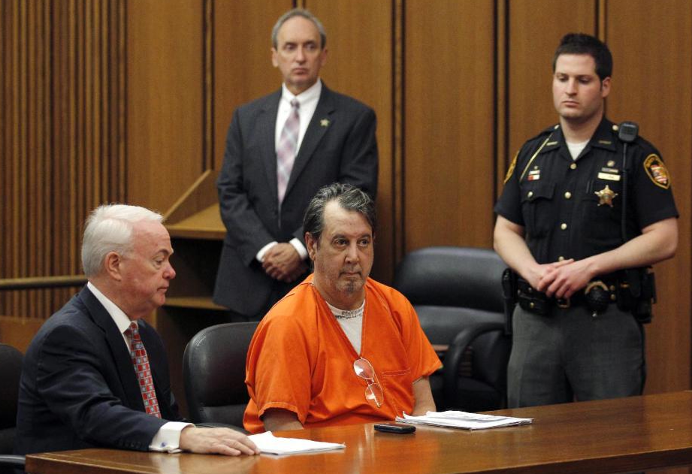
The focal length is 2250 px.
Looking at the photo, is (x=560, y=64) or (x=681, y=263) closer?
(x=560, y=64)

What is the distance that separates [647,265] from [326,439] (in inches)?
119

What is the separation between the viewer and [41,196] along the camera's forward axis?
14957mm

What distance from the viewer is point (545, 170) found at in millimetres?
8137

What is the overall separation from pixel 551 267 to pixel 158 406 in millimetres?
2358

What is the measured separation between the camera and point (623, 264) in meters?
7.65

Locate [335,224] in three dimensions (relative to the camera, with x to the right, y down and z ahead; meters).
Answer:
(-0.03, -0.04, 6.21)

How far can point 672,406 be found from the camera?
6069mm

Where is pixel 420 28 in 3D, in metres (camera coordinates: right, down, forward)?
(0.37, -1.05, 11.28)

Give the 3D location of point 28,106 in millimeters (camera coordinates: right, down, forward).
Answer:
(-2112, -871, 14996)

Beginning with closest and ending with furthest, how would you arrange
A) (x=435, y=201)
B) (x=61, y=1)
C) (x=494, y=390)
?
1. (x=494, y=390)
2. (x=435, y=201)
3. (x=61, y=1)

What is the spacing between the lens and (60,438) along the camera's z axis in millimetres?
5274

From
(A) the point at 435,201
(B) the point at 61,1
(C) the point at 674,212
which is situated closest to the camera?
(C) the point at 674,212

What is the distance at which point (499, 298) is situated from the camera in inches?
384

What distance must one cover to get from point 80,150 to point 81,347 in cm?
929

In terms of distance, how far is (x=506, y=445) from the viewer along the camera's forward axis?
4.90 meters

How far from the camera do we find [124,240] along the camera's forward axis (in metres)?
5.54

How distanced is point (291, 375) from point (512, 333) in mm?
2837

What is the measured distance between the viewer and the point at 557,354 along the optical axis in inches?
310

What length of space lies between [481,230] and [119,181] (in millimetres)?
3644

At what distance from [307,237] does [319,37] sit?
3.67m

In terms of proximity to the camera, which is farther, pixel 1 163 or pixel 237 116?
pixel 1 163

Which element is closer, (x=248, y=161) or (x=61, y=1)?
(x=248, y=161)
